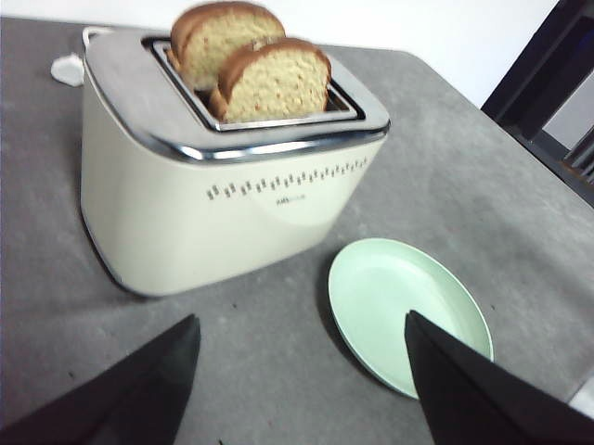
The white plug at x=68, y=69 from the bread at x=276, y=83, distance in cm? 36.5 centimetres or so.
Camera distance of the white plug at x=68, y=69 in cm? That's 54.3 centimetres.
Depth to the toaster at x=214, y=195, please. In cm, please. The depth is 29.9 centimetres.
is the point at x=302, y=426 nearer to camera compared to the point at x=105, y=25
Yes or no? yes
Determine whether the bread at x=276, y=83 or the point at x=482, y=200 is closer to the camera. The bread at x=276, y=83 sits closer.
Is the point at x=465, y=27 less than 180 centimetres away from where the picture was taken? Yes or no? yes
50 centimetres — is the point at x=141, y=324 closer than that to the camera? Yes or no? yes
